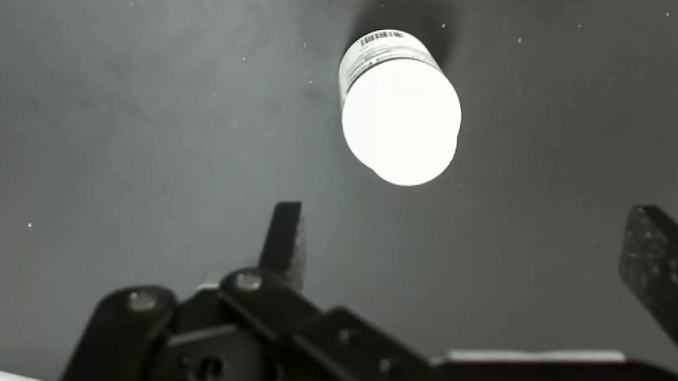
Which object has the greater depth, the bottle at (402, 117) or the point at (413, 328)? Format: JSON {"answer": "point at (413, 328)"}
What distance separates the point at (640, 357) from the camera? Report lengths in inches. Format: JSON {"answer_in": 18.0}
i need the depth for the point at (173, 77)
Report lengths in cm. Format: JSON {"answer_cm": 33.9}
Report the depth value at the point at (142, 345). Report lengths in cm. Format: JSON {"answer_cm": 9.8}
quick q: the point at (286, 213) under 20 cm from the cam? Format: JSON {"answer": true}
